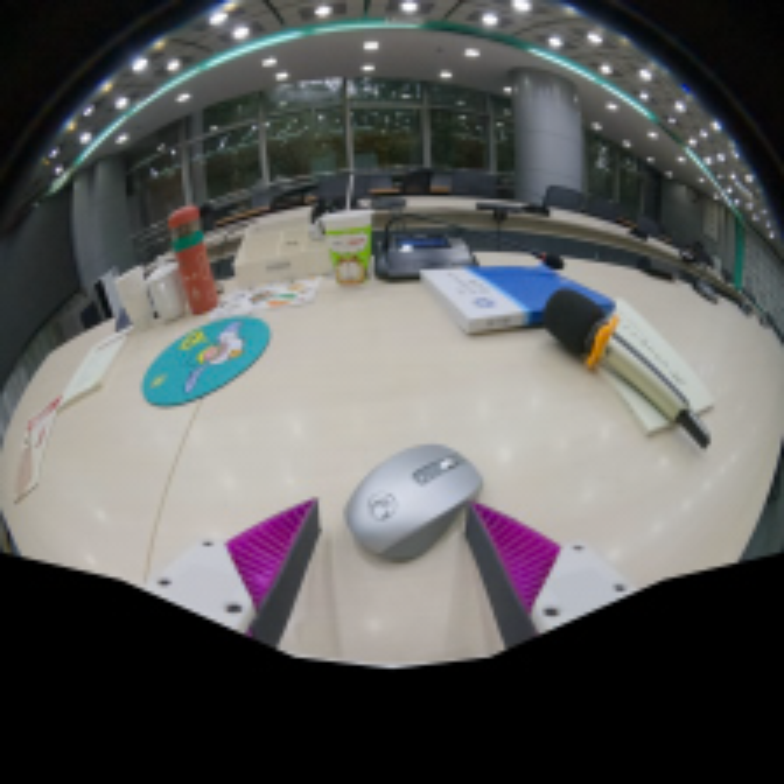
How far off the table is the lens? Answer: The camera is at 7.8 inches.
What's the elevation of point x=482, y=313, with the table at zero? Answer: Its height is 1.0 inches.
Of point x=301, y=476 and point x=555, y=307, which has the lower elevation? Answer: It's point x=301, y=476.
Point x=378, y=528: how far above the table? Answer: Its height is 1.1 inches.
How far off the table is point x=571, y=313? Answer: It's 2.2 inches up.
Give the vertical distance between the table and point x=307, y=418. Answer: It's 0.0 inches up.
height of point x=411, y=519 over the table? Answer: Its height is 1.2 inches.
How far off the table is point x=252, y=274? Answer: Its height is 1.1 inches.
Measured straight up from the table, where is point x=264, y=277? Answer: Its height is 0.7 inches.
